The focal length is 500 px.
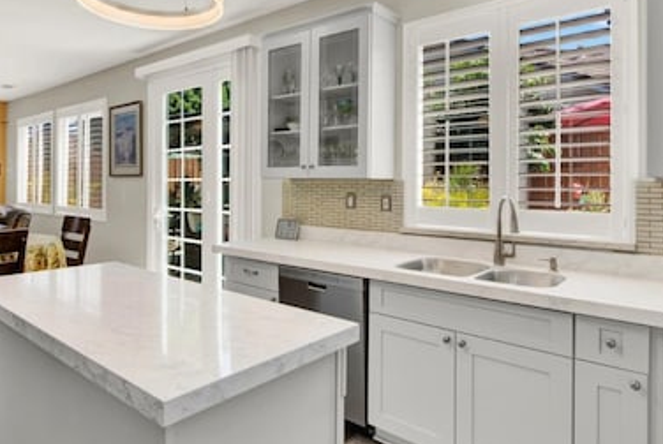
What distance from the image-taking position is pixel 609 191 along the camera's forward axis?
2.34 m

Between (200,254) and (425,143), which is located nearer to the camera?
(425,143)

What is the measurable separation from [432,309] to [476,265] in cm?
53

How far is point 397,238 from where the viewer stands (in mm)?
2999

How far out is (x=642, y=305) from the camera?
5.87ft

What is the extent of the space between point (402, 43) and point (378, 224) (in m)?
1.08

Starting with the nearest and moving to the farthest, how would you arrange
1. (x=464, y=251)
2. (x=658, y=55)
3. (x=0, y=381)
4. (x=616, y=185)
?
(x=0, y=381), (x=658, y=55), (x=616, y=185), (x=464, y=251)

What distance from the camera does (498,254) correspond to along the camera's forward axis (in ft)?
8.31

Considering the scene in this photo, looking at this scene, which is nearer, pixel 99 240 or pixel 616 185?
pixel 616 185

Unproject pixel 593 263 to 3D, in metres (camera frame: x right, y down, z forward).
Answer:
(1.14, 0.17, 2.38)

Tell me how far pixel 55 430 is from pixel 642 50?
256 cm

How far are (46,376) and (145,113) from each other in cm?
369

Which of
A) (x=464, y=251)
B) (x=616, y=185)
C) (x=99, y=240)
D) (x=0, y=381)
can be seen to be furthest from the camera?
(x=99, y=240)

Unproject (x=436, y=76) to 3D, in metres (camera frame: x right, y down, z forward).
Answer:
(0.57, -0.82, 2.80)

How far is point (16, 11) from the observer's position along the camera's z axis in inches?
131

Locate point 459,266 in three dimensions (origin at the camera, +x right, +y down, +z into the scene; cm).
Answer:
(65, 22, 272)

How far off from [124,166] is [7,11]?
180 centimetres

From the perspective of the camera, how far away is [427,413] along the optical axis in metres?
2.30

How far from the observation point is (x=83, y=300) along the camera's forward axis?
1478 millimetres

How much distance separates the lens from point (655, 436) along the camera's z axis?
1.81m

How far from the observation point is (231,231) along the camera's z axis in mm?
3827

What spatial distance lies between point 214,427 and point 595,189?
2.03 m

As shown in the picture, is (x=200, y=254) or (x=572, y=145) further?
(x=200, y=254)
